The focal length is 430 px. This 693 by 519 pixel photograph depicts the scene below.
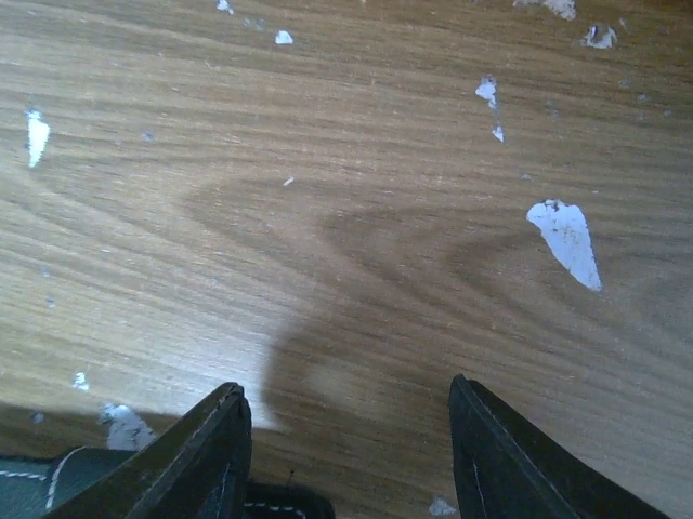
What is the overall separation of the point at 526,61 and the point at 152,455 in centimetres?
10.5

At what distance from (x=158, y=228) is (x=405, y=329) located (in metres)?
0.067

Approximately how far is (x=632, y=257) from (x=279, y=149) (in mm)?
83

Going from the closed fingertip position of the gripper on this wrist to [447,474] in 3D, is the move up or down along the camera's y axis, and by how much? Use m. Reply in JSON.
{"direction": "down", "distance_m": 0.017}

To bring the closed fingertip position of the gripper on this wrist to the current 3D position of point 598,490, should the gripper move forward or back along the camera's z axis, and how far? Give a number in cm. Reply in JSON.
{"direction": "back", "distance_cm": 4.2}

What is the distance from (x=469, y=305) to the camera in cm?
9.7

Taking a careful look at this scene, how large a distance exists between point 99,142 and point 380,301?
0.084 meters

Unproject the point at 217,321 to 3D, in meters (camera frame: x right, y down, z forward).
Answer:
(-0.033, 0.015, 0.106)

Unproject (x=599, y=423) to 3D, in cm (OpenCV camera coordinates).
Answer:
(5.6, 3.6, 9.3)

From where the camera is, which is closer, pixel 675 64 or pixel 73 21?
pixel 675 64

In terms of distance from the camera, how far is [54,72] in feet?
0.364

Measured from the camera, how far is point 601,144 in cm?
9.1

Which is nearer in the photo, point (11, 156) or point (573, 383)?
point (573, 383)

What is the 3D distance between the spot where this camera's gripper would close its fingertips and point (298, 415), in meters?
0.016

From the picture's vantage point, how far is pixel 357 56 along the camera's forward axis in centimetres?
9.8

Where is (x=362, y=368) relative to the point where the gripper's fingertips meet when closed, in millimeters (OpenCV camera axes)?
(3, -7, 5)

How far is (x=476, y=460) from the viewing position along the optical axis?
0.256 ft

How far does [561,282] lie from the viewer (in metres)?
0.093

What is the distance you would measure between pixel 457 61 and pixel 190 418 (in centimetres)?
9.3

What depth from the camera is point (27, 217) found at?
0.114 m

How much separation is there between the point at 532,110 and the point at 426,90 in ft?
0.078

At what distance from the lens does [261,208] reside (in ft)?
0.339

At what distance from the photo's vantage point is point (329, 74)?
0.327ft

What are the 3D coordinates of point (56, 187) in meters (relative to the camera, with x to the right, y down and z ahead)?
(-0.078, -0.020, 0.112)
